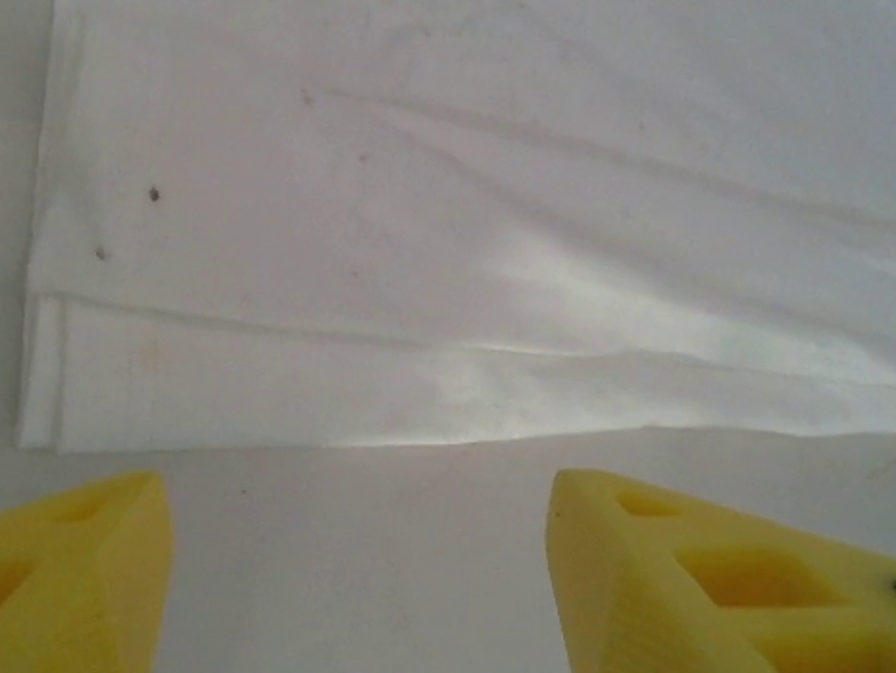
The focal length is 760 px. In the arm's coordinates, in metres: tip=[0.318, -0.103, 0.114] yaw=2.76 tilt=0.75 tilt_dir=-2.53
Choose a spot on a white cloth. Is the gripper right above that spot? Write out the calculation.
White cloth: at (497, 102)
Spot straight below the gripper: (174, 436)
Error right in the image ≈ 0.094 m
Error up in the image ≈ 0.093 m
Image right, in the arm's axes = (cos(yaw), sin(yaw)) = (cos(2.76), sin(2.76)) = (-0.928, 0.372)
Image up, in the arm's axes = (-sin(yaw), cos(yaw)) = (-0.372, -0.928)
Move = error right × image right + error up × image up = 0.094 × (-0.928, 0.372) + 0.093 × (-0.372, -0.928) = (-0.122, -0.051) m
Target = tip + move = (0.318, -0.103) + (-0.122, -0.051) = (0.196, -0.154) m
Distance to move = √((-0.122)² + (-0.051)²) = 0.132 m
Lined up (within 0.02 m)? 0.132 ≥ 0.02, so no
